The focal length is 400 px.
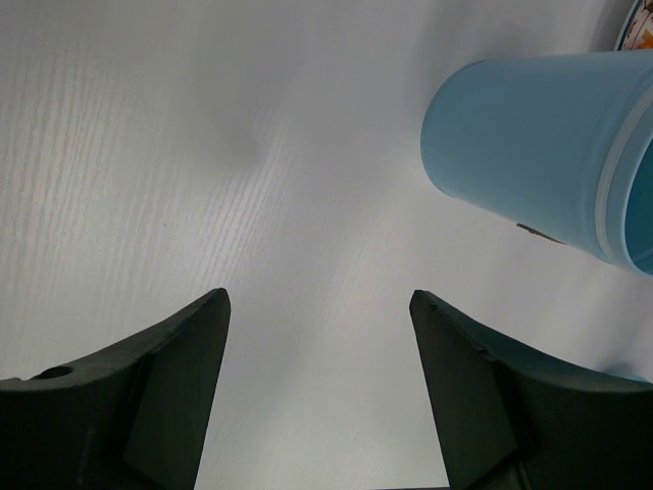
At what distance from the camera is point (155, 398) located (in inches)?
3.41

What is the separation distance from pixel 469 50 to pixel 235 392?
12.41 inches

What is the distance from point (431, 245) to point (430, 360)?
215 mm

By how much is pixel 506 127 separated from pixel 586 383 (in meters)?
0.192

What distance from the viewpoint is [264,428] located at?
34.6cm

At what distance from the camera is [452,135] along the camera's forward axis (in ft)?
0.868

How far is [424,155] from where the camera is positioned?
300 millimetres

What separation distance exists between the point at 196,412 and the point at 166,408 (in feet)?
0.079

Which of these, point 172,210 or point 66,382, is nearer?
point 66,382

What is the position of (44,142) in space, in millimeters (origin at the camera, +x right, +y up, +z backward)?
(-155, 58, -215)

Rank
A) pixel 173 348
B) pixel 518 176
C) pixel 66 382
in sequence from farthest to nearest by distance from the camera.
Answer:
pixel 518 176 > pixel 173 348 > pixel 66 382

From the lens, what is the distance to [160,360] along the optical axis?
0.291 feet

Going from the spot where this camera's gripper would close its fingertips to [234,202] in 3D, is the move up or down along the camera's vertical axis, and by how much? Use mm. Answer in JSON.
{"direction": "up", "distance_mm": 50}

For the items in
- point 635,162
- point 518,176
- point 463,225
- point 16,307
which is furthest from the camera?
point 463,225

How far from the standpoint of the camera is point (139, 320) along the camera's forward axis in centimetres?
27.1

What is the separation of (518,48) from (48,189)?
332 mm

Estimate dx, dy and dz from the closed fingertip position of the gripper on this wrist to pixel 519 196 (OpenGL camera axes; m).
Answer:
(0.110, 0.049, -0.073)

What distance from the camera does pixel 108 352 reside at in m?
0.089

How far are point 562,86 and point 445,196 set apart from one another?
132mm

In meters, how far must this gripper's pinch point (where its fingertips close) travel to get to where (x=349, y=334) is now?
0.200

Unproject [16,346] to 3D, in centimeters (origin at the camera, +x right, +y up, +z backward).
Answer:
(-19.7, -6.2, -24.9)

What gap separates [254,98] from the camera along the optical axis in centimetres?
24.5

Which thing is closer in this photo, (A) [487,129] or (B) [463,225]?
(A) [487,129]

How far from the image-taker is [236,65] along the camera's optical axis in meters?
0.234

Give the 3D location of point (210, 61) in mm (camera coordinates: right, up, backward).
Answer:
(-68, 108, -229)

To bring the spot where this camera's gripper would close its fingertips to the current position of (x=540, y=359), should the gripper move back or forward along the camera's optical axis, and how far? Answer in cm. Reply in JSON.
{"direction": "back", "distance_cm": 6.5}

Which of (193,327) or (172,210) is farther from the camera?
(172,210)
